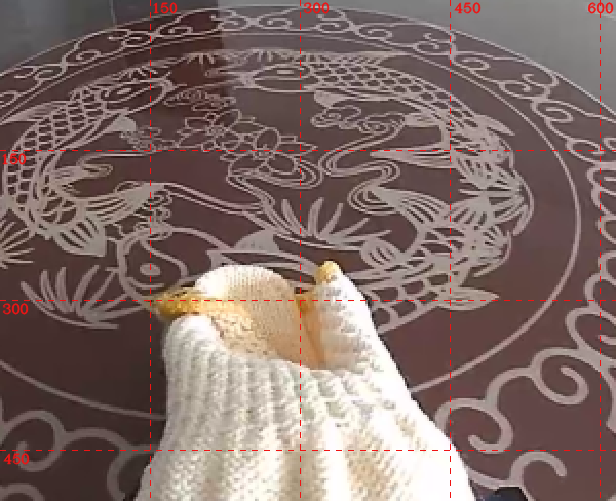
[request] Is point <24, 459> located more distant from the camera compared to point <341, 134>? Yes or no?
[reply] No.
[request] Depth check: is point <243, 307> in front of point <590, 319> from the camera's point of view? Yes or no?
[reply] Yes.
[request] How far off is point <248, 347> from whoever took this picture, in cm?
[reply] 12.3 cm.
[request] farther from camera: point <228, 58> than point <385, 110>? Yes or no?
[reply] Yes.
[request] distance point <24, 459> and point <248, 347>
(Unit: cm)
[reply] 7.0 cm.
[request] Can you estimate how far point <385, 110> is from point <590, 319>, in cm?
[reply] 13.0 cm.
